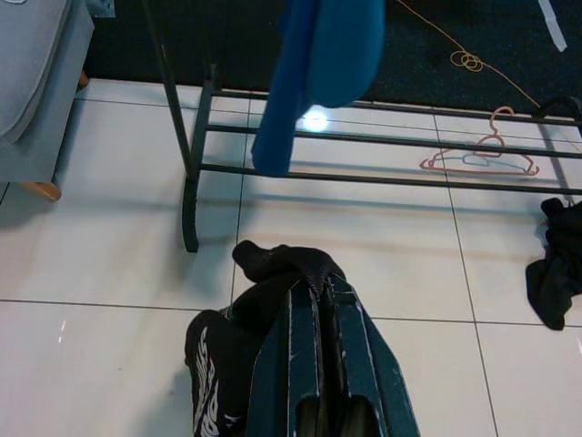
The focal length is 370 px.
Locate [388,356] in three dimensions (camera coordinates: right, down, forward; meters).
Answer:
(0.019, 0.028, 0.075)

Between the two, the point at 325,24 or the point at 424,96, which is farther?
the point at 424,96

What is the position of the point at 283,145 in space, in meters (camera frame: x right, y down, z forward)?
(-0.013, -0.083, 0.415)

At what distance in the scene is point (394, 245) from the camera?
920mm

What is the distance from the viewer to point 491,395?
0.815m

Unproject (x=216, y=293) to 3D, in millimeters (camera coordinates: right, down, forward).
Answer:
(-171, 163, 813)

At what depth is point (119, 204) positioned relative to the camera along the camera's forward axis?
864 mm

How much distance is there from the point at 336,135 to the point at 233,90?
35.5 cm

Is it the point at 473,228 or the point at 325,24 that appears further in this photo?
the point at 473,228

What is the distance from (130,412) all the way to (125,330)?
155mm

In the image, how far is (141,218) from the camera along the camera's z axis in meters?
0.858

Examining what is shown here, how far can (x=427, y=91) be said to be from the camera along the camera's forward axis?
3.759ft

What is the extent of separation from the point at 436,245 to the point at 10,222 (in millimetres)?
993

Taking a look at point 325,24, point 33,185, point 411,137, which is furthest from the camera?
point 411,137

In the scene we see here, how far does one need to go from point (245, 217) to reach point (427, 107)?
66.0 centimetres

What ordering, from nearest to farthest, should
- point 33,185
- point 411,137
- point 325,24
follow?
1. point 325,24
2. point 33,185
3. point 411,137

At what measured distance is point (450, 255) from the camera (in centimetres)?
93.2

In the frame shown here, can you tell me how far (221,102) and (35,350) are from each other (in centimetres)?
72.3

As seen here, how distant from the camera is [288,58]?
14.08 inches

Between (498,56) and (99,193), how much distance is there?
130.7 centimetres

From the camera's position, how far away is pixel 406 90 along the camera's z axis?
1137 mm

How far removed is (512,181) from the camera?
41.15 inches
